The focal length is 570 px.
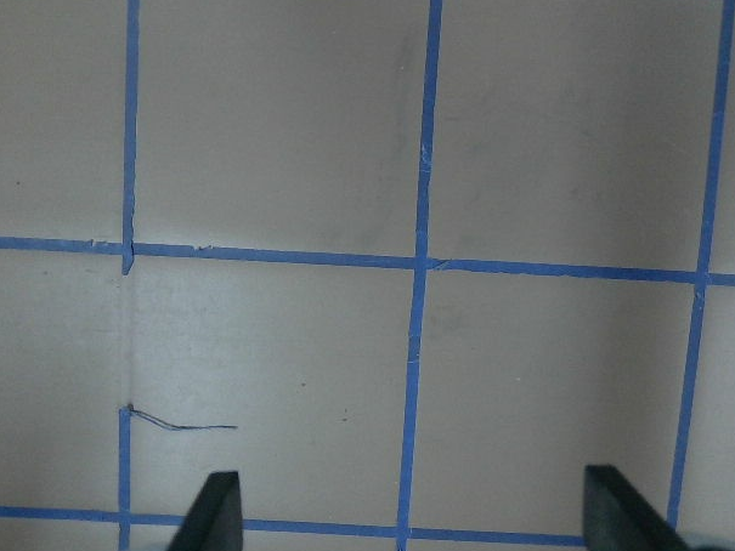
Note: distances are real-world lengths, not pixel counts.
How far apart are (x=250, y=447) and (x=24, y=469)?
0.658 feet

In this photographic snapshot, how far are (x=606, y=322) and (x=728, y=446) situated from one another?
0.518 ft

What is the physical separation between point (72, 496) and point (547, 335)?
1.439ft

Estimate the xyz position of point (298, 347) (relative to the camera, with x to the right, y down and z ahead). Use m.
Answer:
(-0.059, 0.062, 0.483)

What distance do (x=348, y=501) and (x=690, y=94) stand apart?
45.0cm

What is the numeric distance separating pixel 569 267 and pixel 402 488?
0.24 meters

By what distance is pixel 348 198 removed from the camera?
0.47 m

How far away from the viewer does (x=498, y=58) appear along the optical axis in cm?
45.9

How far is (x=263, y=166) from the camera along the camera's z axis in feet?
1.53

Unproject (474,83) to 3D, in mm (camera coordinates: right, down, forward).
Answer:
(87, -157, 461)

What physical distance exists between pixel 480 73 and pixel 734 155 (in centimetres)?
22.2

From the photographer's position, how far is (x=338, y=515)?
19.61 inches

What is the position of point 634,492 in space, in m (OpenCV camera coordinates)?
(0.061, 0.049, 0.128)

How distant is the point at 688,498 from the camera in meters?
0.50

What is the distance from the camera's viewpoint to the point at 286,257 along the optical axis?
1.559 ft

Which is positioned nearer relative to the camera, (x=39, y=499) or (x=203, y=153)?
(x=203, y=153)

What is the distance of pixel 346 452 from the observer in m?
0.49

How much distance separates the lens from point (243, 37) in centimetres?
45.7

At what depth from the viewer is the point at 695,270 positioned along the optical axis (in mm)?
477
